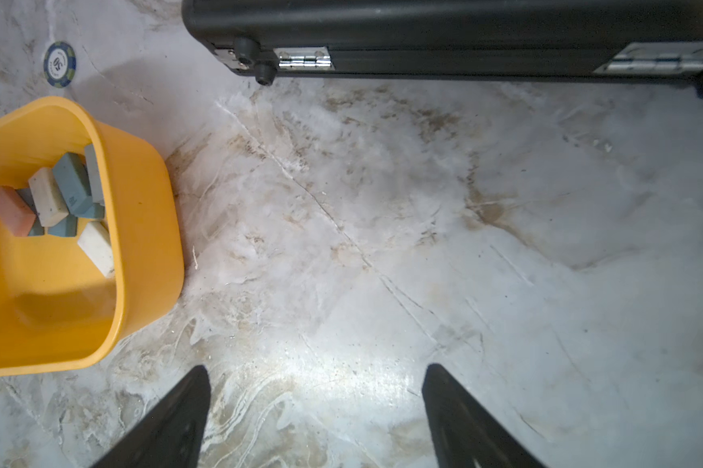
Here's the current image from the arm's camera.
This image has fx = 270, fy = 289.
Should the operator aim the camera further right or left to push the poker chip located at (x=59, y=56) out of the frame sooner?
right
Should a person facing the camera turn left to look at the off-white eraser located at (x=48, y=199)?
no
